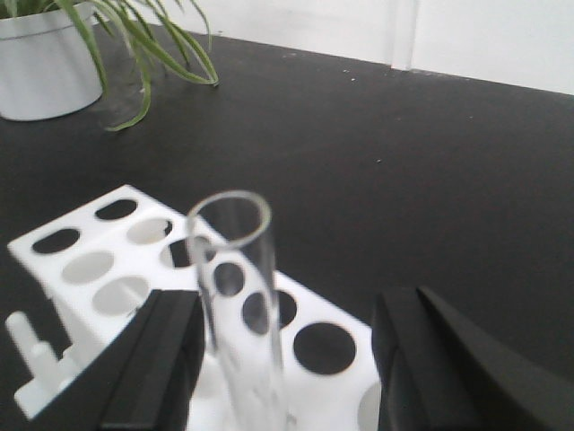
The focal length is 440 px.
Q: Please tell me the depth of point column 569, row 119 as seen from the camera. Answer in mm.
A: 525 mm from the camera.
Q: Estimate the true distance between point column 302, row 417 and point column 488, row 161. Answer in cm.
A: It comes to 38.7 cm.
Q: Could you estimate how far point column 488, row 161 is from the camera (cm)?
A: It's roughly 45.9 cm from the lens.
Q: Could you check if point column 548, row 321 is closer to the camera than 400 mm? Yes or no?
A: yes
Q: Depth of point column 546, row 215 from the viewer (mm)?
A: Its depth is about 381 mm.
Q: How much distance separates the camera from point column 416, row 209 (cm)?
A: 39.7 cm.
